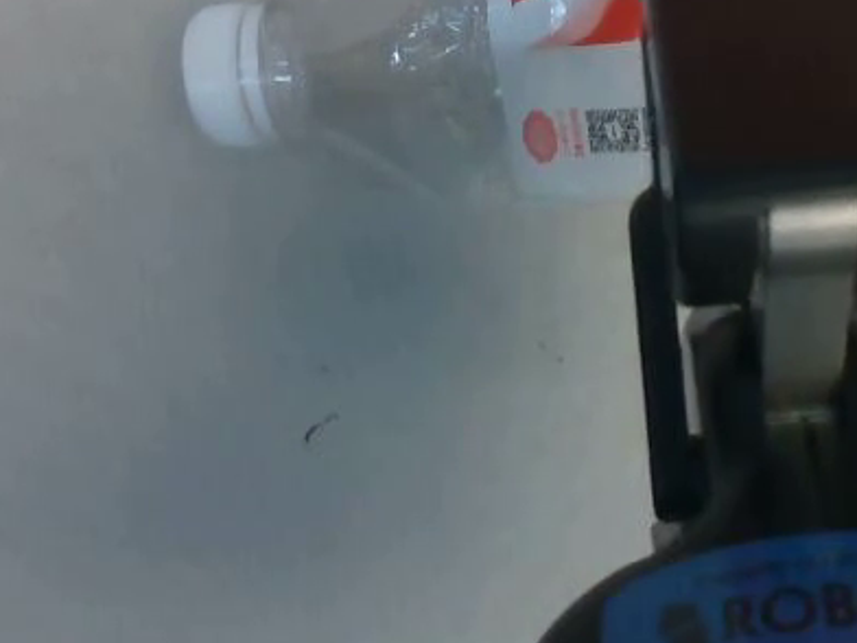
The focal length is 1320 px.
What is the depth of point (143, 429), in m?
0.412
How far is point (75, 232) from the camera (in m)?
0.361
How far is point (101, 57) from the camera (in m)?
0.326
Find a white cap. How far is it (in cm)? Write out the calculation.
Location: (224, 77)
Endpoints: (219, 4), (234, 146)
Span in the image = √((234 - 219)² + (146 - 4)²) = 143 px
Actual span ≈ 3.1 cm
Depth = focal length × actual span / span in the image = 1320 × 3.1 / 143 = 28.6 cm
